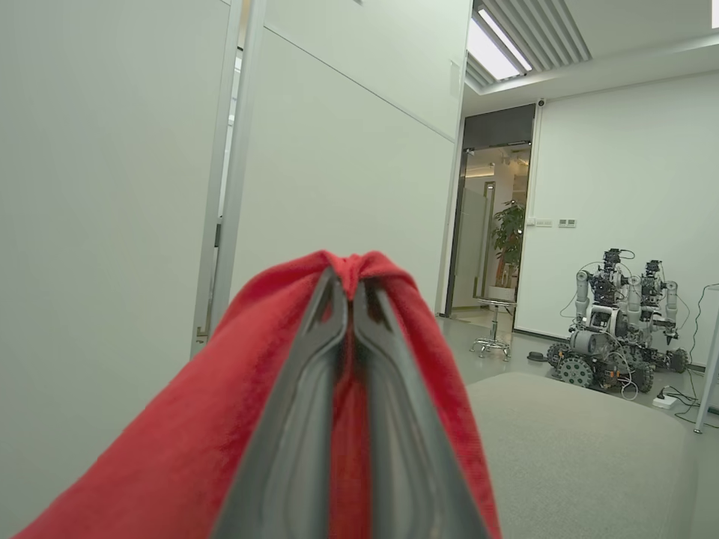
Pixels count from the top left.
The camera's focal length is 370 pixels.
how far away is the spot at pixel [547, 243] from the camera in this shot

Somewhere near 407.7 cm.

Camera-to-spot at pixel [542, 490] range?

About 58.3 cm.

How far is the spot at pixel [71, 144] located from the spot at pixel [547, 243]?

I'd say 431.4 cm.

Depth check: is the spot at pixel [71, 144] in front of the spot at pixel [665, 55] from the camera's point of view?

Yes

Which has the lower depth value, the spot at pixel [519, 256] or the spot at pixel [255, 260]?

The spot at pixel [255, 260] is closer.

